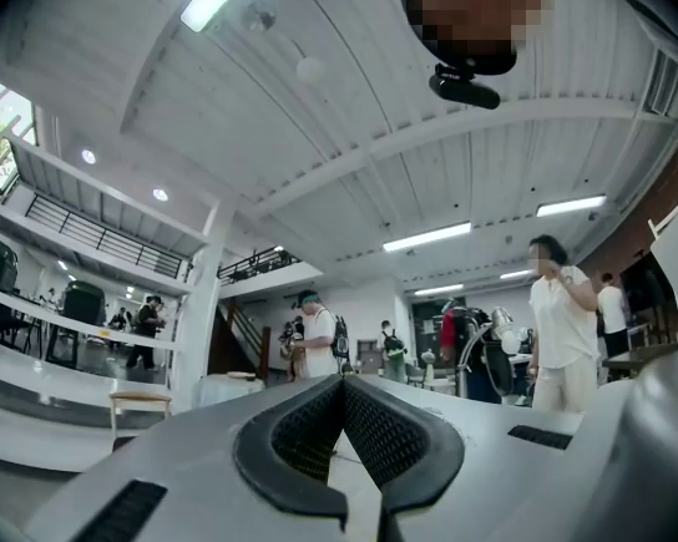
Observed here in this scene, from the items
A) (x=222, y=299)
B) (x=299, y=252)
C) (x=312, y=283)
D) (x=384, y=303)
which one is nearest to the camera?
(x=299, y=252)

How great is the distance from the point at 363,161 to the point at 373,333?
12.541ft

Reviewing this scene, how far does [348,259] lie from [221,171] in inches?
110.64

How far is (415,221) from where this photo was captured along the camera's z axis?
276.5 centimetres

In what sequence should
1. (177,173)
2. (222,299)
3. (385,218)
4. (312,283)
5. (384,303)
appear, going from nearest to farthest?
(177,173)
(385,218)
(384,303)
(312,283)
(222,299)

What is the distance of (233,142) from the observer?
64.27 inches

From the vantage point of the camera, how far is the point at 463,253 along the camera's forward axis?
11.713 feet

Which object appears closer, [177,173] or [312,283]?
[177,173]

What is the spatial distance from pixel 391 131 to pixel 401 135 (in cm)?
12.4

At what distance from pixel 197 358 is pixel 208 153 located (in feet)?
7.091

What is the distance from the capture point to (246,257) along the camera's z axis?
6590mm

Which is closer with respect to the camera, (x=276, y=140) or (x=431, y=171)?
(x=276, y=140)

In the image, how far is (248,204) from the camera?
2.391 m

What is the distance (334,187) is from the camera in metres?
2.264

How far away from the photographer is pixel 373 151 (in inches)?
63.84

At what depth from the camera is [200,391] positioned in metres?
1.273

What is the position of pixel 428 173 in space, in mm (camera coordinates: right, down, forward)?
(1035, -1152, 1977)

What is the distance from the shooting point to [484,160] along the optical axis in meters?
1.661

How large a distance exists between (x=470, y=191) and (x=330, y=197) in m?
1.852

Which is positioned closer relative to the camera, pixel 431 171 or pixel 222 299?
pixel 431 171

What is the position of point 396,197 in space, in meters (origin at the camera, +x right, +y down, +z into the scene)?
(0.758, -0.976, 2.358)

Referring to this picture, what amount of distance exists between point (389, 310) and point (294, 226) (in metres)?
2.985

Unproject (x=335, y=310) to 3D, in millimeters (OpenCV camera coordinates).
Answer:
(-85, 1101, 5105)
